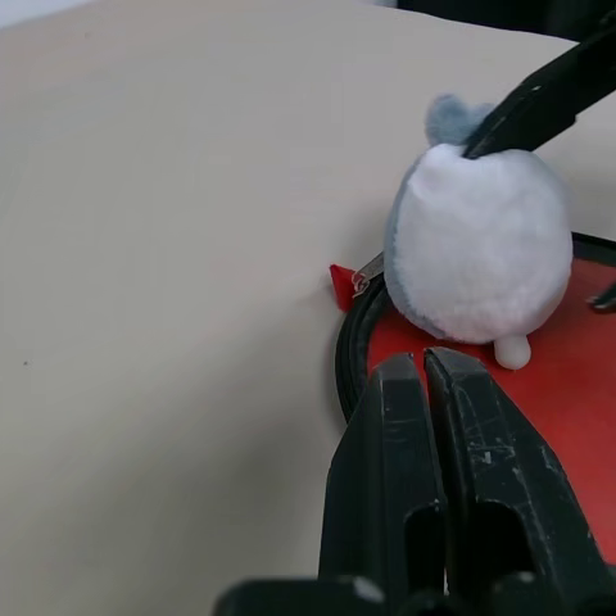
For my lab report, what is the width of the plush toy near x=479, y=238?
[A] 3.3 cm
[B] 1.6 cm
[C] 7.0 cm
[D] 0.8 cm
C
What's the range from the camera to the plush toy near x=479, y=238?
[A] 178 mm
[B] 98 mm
A
